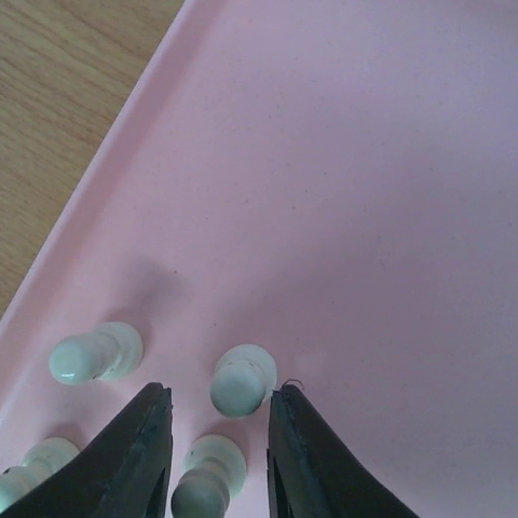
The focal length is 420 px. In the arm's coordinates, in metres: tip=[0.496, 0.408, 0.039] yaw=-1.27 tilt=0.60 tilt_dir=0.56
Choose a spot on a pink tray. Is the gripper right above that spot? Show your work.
Pink tray: at (323, 182)
Going straight down, the gripper lands at: (224, 408)
Error right in the picture ≈ 0.024 m
Error up in the picture ≈ 0.056 m
Picture right, in the arm's axes = (cos(yaw), sin(yaw)) = (cos(-1.27), sin(-1.27)) = (0.296, -0.955)
Picture up, in the arm's axes = (-sin(yaw), cos(yaw)) = (0.955, 0.296)
Move = error right × picture right + error up × picture up = 0.024 × (0.296, -0.955) + 0.056 × (0.955, 0.296) = (0.061, -0.006) m
Target = tip + move = (0.496, 0.408) + (0.061, -0.006) = (0.557, 0.402) m
Distance to move = √(0.061² + (-0.006)²) = 0.061 m
Lined up (within 0.02 m)? 0.061 ≥ 0.02, so no
